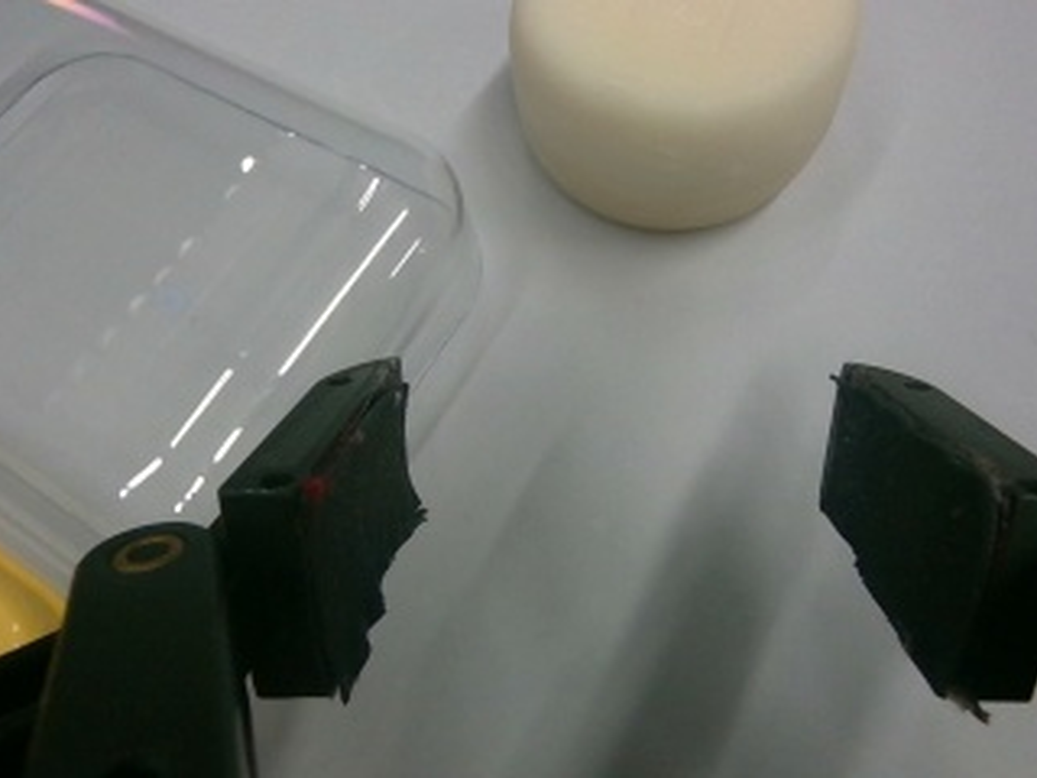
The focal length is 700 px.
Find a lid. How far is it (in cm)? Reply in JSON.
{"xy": [140, 277], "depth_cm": 15.5}
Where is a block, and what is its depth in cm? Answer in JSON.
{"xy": [685, 98], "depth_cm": 11.5}
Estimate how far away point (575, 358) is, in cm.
14.2
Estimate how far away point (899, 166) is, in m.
0.152
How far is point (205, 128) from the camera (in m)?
0.171
